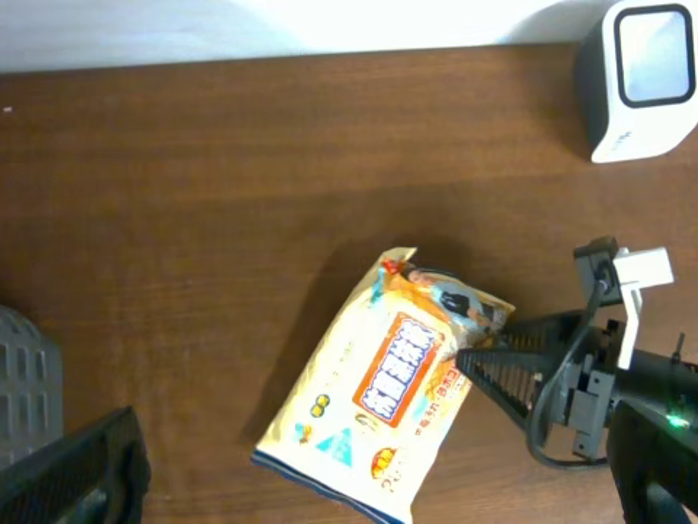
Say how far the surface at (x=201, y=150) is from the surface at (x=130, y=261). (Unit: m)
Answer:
0.123 metres
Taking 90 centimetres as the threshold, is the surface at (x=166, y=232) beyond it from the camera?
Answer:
no
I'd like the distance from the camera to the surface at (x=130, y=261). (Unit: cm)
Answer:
44.0 centimetres
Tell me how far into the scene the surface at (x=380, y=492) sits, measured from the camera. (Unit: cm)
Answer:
36.2 centimetres
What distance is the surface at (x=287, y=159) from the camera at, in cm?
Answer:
45.9 centimetres
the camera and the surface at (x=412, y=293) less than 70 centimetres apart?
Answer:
yes
